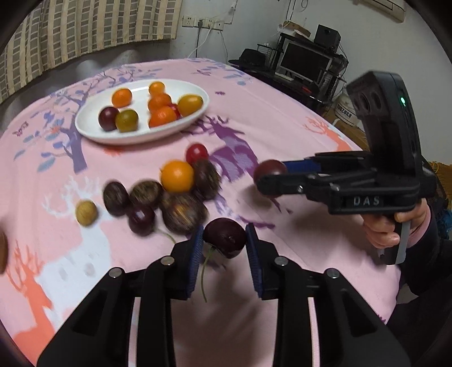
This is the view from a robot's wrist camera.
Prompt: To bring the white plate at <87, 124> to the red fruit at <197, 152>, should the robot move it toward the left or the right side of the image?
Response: right

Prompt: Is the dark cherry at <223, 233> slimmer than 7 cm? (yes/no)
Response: Yes

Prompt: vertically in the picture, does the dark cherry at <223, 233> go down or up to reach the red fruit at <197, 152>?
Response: up

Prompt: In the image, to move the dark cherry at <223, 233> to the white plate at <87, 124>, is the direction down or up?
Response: up

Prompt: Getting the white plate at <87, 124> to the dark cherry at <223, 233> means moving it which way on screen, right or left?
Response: right

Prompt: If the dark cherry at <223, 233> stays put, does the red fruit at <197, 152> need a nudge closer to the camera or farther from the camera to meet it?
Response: closer

